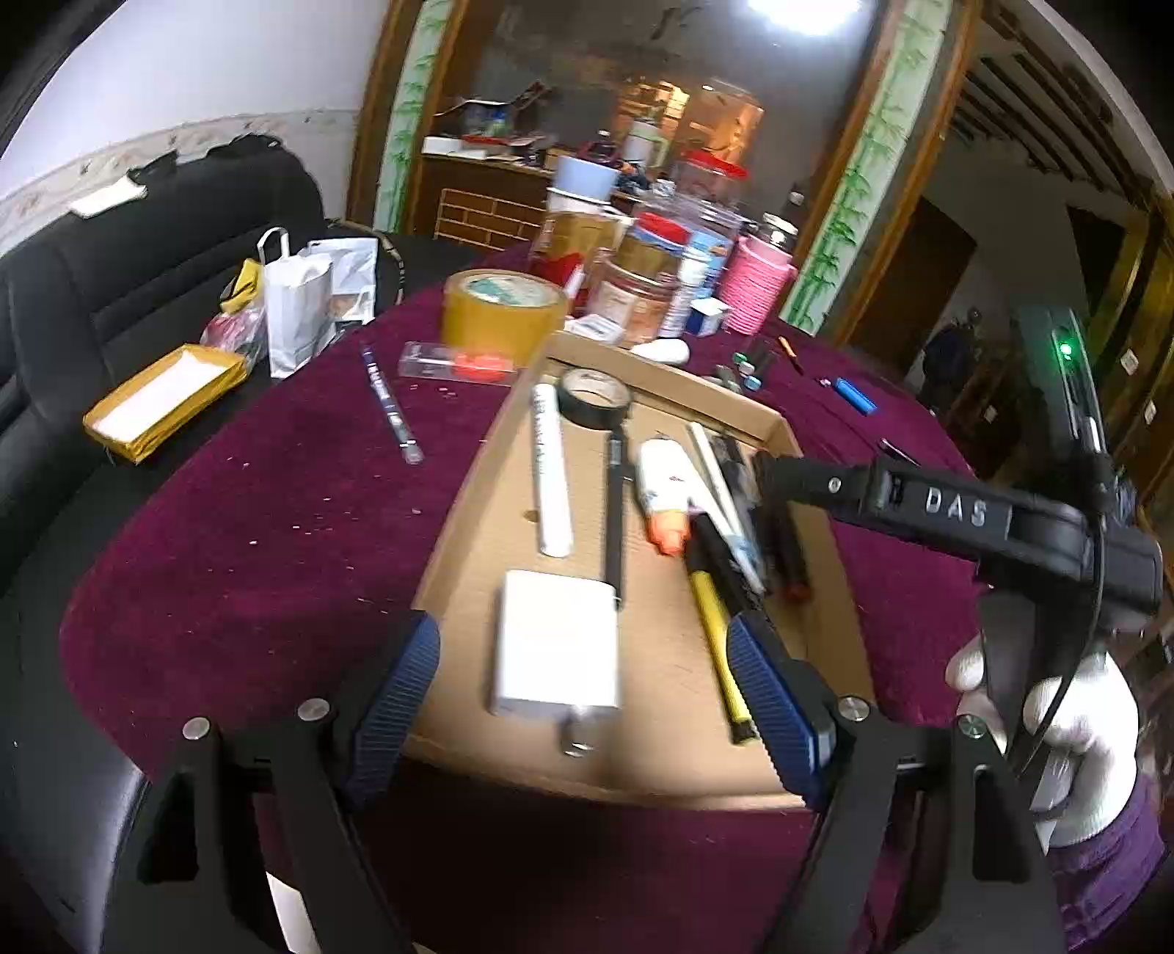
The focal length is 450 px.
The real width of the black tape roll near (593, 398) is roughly 5.2 centimetres.
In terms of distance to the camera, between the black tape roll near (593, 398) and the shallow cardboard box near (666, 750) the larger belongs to the black tape roll.
